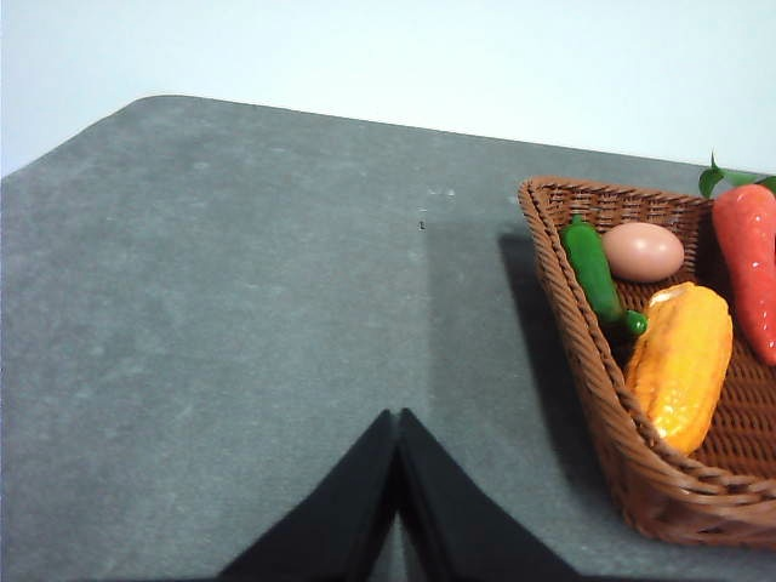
Measured against the claw, the egg near (643, 251) lies right.
The along-axis distance from the fingertips to the egg near (643, 251) works out to 28.8 centimeters.
From the end effector fingertips to the orange-yellow corn near (682, 365) it is 19.8 centimeters.
The depth of the brown wicker basket near (582, 352) is 25.8 centimeters.
The lateral offset of the brown wicker basket near (582, 352) from the gripper fingertips is 8.6 centimeters right.
